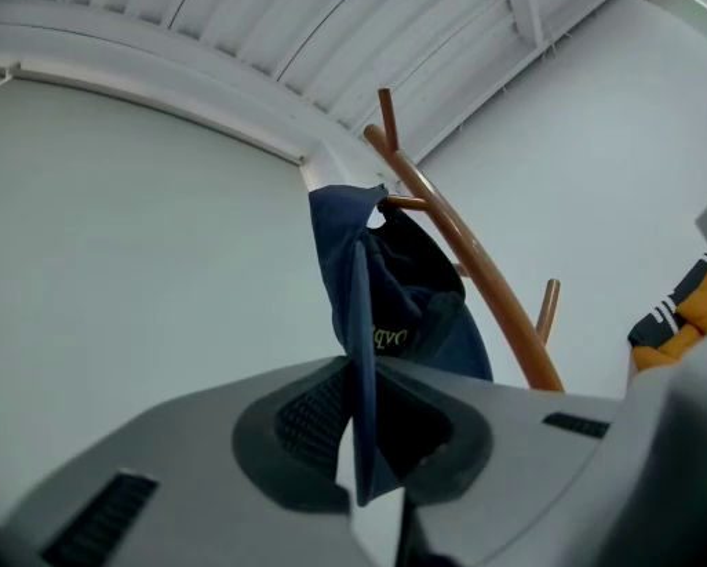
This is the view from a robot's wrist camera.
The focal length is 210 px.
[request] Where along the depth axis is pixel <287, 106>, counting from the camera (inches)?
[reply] around 32.3 in
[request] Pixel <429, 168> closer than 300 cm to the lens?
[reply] yes
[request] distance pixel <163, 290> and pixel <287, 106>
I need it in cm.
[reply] around 103.3 cm
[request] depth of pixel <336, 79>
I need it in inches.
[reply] around 34.1 in
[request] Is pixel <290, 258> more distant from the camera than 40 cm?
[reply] yes
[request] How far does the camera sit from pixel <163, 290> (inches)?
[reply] around 15.1 in
